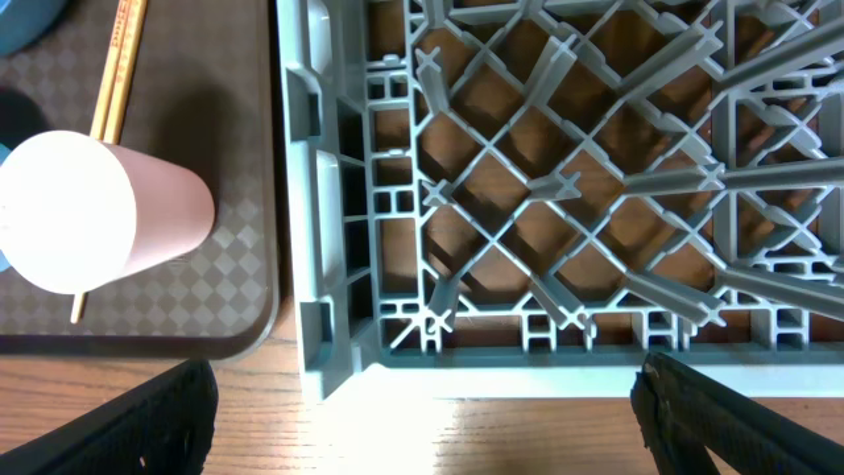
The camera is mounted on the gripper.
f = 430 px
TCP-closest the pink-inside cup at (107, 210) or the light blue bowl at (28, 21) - the pink-inside cup
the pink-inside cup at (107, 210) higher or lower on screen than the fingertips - higher
